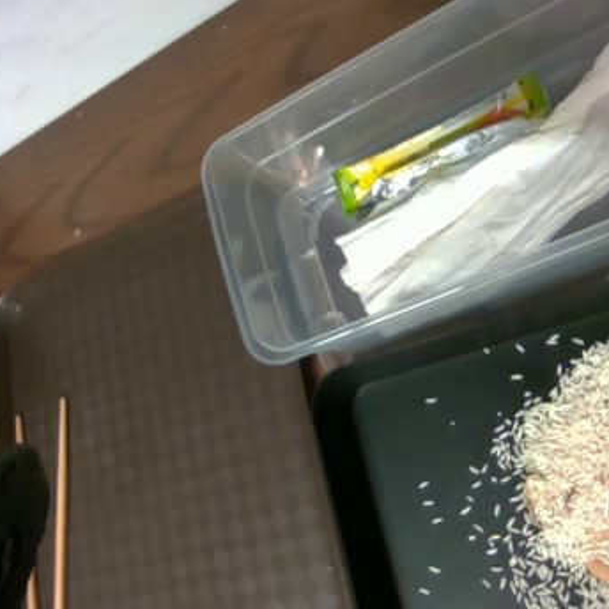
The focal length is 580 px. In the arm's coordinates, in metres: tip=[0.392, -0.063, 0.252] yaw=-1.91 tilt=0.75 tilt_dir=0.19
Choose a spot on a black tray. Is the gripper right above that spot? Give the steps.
Black tray: pixel (392, 443)
Going straight down, the gripper lands at: (521, 434)
Offset right in the image: about -0.077 m
Offset up in the image: about -0.007 m
Image right, in the arm's axes = (cos(yaw), sin(yaw)) = (cos(-1.91), sin(-1.91)) = (-0.333, -0.943)
Image up, in the arm's axes = (-sin(yaw), cos(yaw)) = (0.943, -0.333)
Move = offset right * image right + offset up * image up = -0.077 * (-0.333, -0.943) + (-0.007) * (0.943, -0.333) = (0.019, 0.075) m
Goal = tip + move = (0.392, -0.063) + (0.019, 0.075) = (0.411, 0.012) m
Distance to move = sqrt(0.019^2 + 0.075^2) = 0.077 m
Lined up (within 0.02 m)? 0.077 >= 0.02, so no
